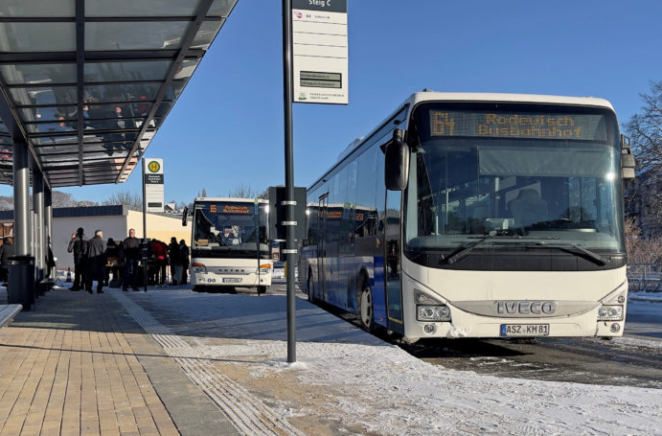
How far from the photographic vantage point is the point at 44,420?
5.23 metres

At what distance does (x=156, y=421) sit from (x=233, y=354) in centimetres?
339

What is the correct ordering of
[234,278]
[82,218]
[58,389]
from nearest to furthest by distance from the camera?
[58,389] < [234,278] < [82,218]

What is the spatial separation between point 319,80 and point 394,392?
3.47 meters

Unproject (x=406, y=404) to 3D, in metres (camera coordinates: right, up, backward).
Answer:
(0.62, -1.53, -5.74)

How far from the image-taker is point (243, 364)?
7769mm

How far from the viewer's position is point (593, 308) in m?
8.26

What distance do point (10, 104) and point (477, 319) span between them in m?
9.70

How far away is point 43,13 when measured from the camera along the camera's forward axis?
29.9 ft

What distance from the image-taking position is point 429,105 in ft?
27.7

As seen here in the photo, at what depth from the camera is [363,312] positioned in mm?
10982

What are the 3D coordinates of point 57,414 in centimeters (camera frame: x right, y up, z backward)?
(-216, -155, -543)

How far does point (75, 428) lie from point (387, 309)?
16.3ft

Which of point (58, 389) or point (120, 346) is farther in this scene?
point (120, 346)

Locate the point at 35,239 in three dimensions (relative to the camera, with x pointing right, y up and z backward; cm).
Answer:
(-881, -63, -2059)

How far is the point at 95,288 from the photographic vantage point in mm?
25890

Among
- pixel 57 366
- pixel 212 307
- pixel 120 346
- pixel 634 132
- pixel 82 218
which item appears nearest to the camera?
pixel 57 366

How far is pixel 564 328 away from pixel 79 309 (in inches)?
423

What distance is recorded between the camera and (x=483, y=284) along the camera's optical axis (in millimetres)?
8091

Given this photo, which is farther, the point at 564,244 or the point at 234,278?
the point at 234,278

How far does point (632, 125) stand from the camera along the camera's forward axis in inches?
1881

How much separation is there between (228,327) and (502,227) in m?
5.32

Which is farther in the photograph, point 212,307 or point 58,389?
point 212,307
